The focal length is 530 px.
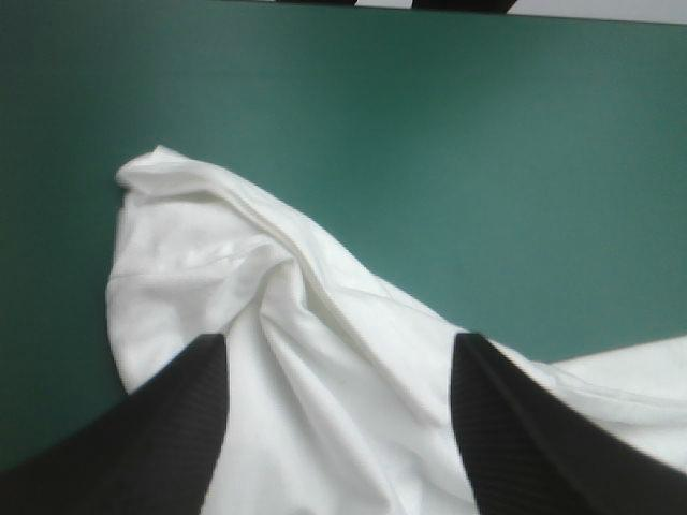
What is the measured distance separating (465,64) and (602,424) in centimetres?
22.3

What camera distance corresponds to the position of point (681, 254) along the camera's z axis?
1.047 ft

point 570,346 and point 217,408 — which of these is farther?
point 570,346

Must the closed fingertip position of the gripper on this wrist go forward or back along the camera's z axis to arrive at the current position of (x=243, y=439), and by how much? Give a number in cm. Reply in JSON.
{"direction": "forward", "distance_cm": 9.5}

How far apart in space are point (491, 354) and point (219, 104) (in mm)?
221

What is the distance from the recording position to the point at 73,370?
0.21 meters

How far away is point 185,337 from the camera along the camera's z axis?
22.7cm

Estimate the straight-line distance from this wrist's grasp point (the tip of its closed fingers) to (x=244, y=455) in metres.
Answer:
0.12

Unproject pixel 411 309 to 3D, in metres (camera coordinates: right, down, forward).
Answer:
(0.036, 0.038, 0.259)

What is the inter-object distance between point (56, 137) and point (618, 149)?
32.6 centimetres

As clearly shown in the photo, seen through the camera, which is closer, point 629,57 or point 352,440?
point 352,440

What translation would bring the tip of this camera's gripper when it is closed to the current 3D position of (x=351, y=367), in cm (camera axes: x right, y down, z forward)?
(0.4, 3.0, 12.0)

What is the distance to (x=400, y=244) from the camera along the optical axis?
0.899 ft

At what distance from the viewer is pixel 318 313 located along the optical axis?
0.25 m

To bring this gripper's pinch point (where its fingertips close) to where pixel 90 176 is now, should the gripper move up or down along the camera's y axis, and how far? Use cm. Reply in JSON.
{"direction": "up", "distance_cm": 5.7}

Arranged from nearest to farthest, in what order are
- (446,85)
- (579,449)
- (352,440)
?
1. (579,449)
2. (352,440)
3. (446,85)

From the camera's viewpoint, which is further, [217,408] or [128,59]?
[128,59]

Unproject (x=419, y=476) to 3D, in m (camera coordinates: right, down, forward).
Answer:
(0.034, 0.104, 0.226)

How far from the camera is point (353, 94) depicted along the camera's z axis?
1.014ft

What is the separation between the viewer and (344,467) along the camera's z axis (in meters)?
0.22

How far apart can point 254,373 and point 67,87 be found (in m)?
0.17

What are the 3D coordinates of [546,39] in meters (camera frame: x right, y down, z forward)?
(0.145, -0.134, 0.374)

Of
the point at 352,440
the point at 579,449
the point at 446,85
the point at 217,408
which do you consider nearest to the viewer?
the point at 579,449

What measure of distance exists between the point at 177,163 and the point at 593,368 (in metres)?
0.23

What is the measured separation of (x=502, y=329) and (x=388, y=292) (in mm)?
62

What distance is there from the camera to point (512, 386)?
0.09 metres

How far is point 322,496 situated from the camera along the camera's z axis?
0.21 meters
